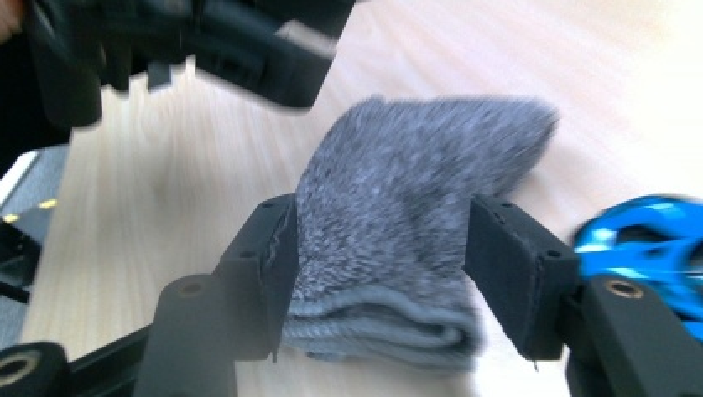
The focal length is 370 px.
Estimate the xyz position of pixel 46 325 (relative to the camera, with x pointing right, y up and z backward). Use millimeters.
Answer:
(-148, -62, -176)

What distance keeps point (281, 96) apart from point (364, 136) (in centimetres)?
8.4

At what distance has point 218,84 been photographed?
29.2cm

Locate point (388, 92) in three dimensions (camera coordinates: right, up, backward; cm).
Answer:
(2.5, 7.1, -24.7)

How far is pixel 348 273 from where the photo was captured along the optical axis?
135mm

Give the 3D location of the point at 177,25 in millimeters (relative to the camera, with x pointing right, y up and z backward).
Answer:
(-50, 50, -104)

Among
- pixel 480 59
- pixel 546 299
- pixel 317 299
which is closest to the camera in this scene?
pixel 546 299

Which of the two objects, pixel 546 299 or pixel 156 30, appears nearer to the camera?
pixel 546 299

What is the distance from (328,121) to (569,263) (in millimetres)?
192

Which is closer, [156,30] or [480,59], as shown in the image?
[156,30]

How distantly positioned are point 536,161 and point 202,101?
9.32 inches

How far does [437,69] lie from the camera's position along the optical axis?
0.253m

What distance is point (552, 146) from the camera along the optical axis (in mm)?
192

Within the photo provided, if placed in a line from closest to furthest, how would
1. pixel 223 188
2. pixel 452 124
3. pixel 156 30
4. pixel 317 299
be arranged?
pixel 156 30
pixel 317 299
pixel 452 124
pixel 223 188

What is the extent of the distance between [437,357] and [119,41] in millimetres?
134

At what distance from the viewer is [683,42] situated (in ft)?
0.742

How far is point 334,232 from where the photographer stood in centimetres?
15.9

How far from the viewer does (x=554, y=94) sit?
217 mm

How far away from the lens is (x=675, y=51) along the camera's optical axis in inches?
8.75

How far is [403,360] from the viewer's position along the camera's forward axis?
0.420 ft

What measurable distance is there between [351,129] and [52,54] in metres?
0.136

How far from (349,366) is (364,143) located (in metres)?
0.109

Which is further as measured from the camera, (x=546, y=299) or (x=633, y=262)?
(x=633, y=262)
